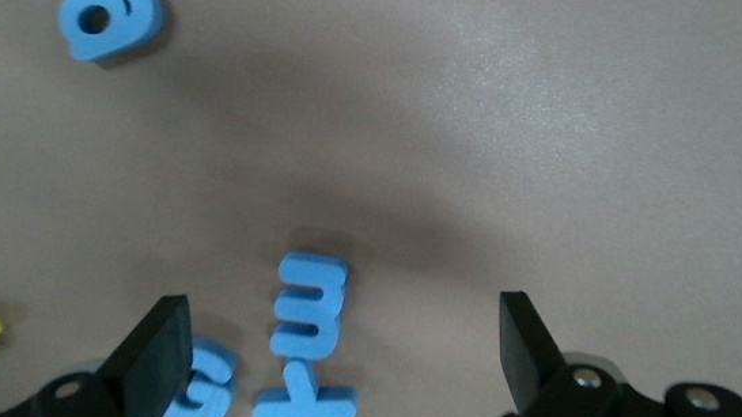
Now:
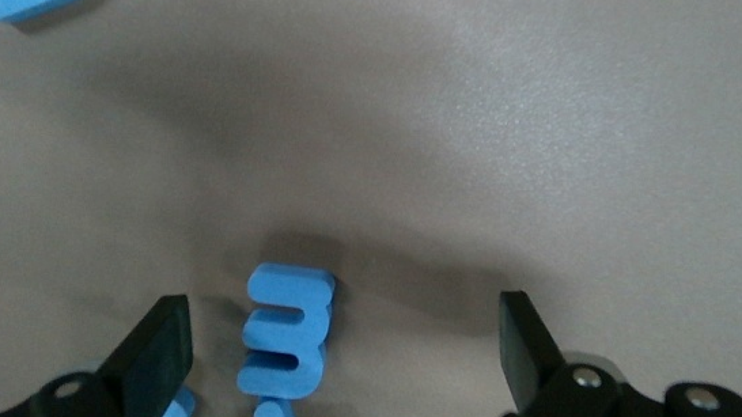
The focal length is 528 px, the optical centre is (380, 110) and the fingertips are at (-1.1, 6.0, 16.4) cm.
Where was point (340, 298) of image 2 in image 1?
[352, 280]
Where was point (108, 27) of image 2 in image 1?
[168, 62]
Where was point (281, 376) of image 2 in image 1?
[305, 342]
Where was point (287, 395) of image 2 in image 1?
[310, 356]
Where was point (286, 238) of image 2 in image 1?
[308, 231]
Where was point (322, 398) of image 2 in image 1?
[338, 359]
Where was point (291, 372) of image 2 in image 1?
[313, 338]
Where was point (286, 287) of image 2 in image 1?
[308, 271]
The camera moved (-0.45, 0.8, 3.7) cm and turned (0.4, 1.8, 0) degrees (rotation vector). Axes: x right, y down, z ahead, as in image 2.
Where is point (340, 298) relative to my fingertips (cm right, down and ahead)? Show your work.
Same point in image 1: (352, 280)
Lens distortion: small
With the camera's turn undone = (352, 280) rotated by (-0.4, -1.8, 0) degrees = (335, 284)
Shift in y = 284 - 298 = -14 px
Pixels from centre = 284 - 110 = 174 px
Depth = (focal length * move down - pixels from centre * move ahead) / shift = (528 * 0.8 - 174 * 3.7) / (-14) = (422.4 - 643.8) / (-14) = -221.4 / (-14) = 15.8 cm
Right of the camera = (x - centre x) * depth / focal length = (340 - 380) * 15.8 / 528 = -1.2 cm
Down from the camera = (y - centre y) * depth / focal length = (298 - 110) * 15.8 / 528 = 5.6 cm
From the fingertips = (right, down, depth) - fingertips = (-1.2, 5.6, 15.8) - (-1.1, 6.0, 16.4) = (-0.1, -0.4, -0.6) cm
Between the fingers? yes
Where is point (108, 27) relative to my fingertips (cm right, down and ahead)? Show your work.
Same point in image 1: (168, 62)
Lens distortion: small
With the camera's turn undone = (168, 62) rotated by (-0.4, -1.8, 0) degrees = (149, 65)
Shift in x = 149 - 108 = 41 px
Pixels from centre = 149 - 380 = -231 px
Depth = (focal length * move right - pixels from centre * move ahead) / shift = (528 * (-0.45) - (-231) * 3.7) / 41 = (-237.6 - (-854.7)) / 41 = 617.1 / 41 = 15.1 cm
Right of the camera = (x - centre x) * depth / focal length = (108 - 380) * 15.1 / 528 = -7.8 cm
Down from the camera = (y - centre y) * depth / focal length = (27 - 110) * 15.1 / 528 = -2.4 cm
From the fingertips = (right, down, depth) - fingertips = (-7.8, -2.4, 15.1) - (-1.1, 6.0, 16.4) = (-6.7, -8.4, -1.3) cm
Between the fingers? no
